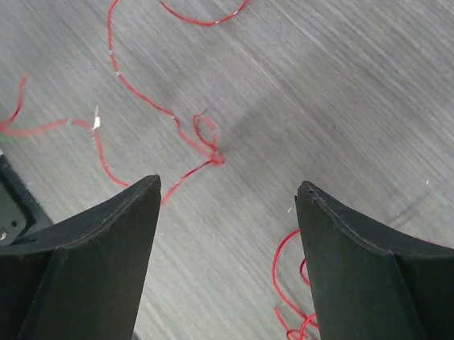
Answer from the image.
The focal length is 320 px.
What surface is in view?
It is a flat grey surface with a faint wood-like grain.

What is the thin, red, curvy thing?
A piece of string or cord

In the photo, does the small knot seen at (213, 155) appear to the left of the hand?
yes

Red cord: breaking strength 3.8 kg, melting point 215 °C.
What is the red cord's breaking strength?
The red cord's breaking strength is 3.8 kg.

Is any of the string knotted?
Yes, it is.

